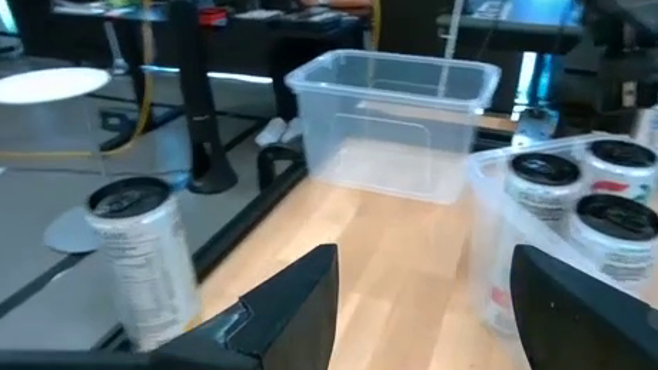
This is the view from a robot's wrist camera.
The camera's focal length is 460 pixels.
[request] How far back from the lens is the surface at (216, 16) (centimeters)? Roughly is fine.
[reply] Approx. 221 centimeters
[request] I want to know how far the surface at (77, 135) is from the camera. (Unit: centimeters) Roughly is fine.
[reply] Approx. 299 centimeters
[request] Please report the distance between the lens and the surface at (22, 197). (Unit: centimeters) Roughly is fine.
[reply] Approx. 235 centimeters
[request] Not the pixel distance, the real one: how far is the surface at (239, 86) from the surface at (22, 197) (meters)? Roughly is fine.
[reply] Approx. 1.83 meters
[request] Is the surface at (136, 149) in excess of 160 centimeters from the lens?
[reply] Yes
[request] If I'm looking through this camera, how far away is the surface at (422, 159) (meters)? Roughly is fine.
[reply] Approx. 0.57 meters
